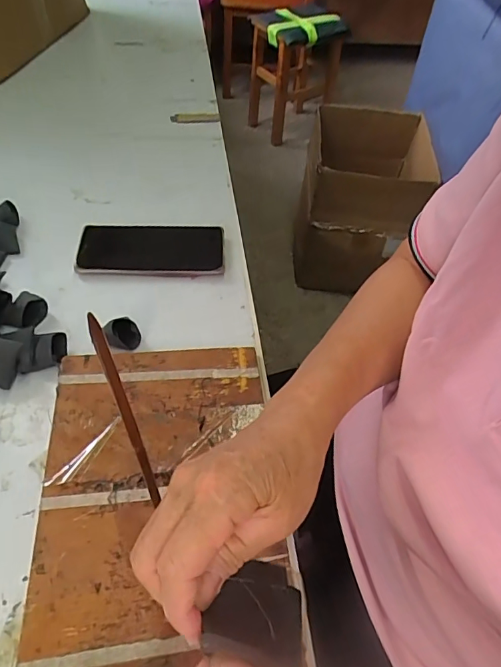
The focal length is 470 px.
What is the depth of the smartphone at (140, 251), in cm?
53.4
